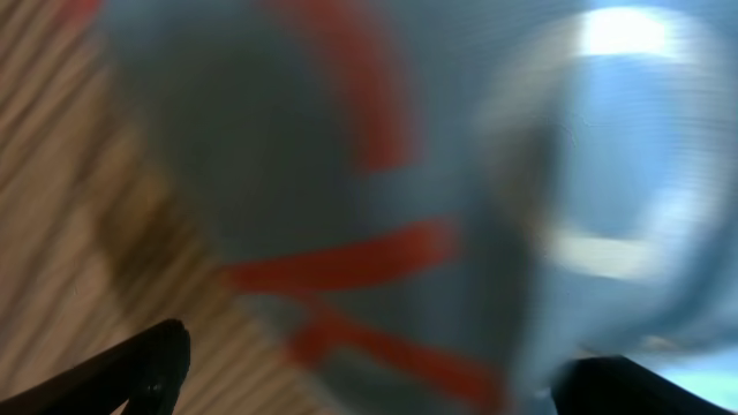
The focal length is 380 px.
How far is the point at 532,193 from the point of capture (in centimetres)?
10.2

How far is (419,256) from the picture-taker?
0.360 feet

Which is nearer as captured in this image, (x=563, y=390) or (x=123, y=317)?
(x=563, y=390)

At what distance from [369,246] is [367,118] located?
3.7cm

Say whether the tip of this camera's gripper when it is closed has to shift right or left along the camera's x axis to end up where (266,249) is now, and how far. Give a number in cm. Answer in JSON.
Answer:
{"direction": "left", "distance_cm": 2.9}

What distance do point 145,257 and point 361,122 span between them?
2.98 inches

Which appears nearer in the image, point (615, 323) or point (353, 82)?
point (353, 82)

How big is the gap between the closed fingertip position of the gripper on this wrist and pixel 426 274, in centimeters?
2.8

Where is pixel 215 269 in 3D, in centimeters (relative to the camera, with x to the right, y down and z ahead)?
(-4.6, 1.8, 11.2)

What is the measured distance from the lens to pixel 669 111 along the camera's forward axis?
0.307 ft

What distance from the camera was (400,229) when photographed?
10.7 cm

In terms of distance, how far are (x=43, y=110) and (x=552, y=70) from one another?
4.93 inches

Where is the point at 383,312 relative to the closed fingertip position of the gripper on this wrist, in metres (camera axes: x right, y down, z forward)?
(0.005, -0.001, 0.022)

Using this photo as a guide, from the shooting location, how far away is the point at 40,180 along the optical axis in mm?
100

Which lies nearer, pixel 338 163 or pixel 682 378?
pixel 338 163

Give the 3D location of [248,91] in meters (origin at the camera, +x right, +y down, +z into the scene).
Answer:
(-0.030, -0.028, 0.090)

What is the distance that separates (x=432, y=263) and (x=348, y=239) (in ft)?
0.085

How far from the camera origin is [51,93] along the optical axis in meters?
0.090

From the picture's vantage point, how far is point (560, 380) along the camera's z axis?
0.089 metres

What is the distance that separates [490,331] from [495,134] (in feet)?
0.209

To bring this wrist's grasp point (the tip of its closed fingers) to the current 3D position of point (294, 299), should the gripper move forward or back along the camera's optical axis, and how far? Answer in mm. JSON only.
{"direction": "forward", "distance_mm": 21}

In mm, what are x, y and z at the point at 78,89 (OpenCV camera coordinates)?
(-71, -29, 90)

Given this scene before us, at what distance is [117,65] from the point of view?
0.287 feet

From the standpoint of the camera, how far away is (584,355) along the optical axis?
0.081 meters
